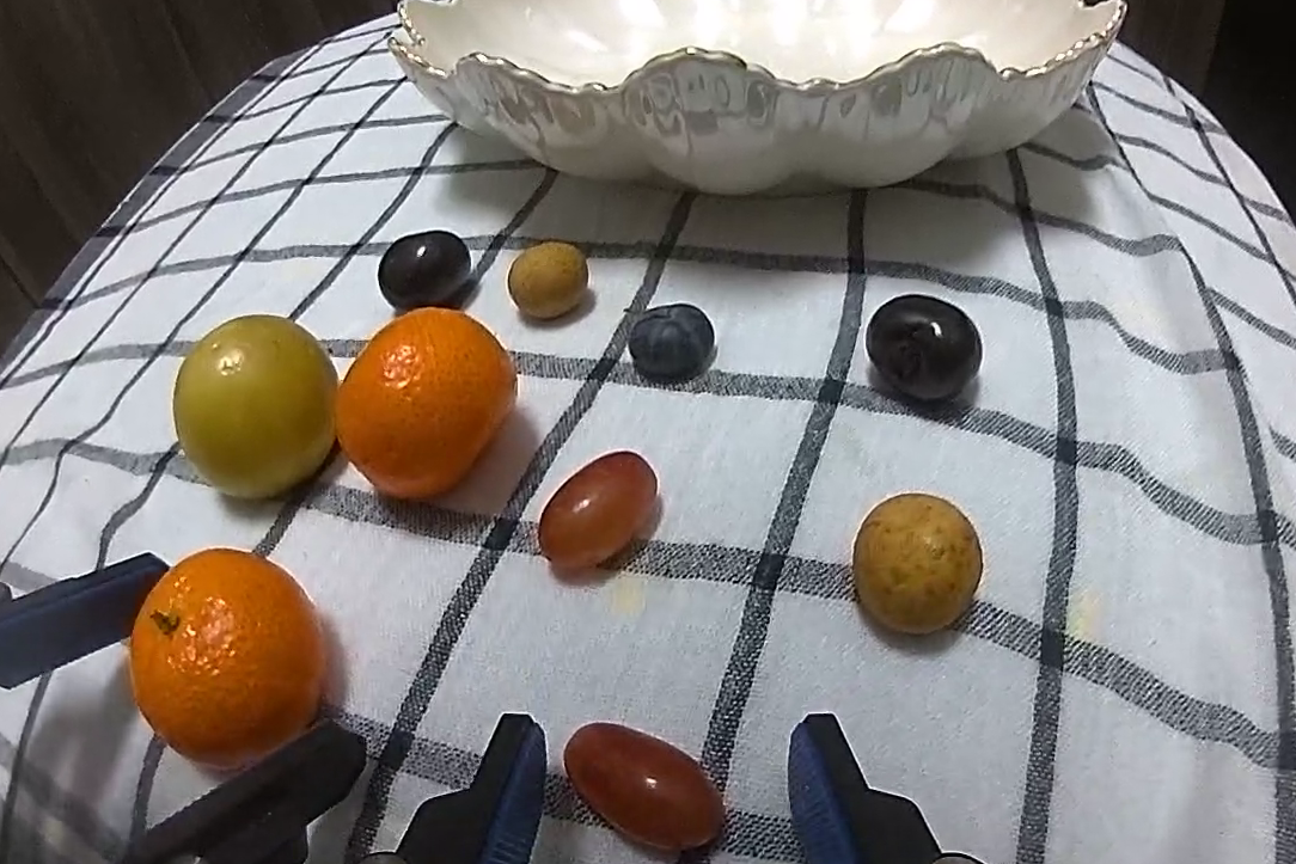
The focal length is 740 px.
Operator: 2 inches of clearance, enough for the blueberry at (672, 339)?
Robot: yes
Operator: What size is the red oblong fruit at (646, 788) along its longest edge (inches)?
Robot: 1.2 inches
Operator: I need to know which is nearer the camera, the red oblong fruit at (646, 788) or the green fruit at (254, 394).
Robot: the red oblong fruit
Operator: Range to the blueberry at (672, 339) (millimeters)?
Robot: 180 millimeters
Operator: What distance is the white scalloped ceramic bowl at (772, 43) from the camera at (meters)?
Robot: 0.294 meters
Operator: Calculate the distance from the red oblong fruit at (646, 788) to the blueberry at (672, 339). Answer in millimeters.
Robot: 110 millimeters
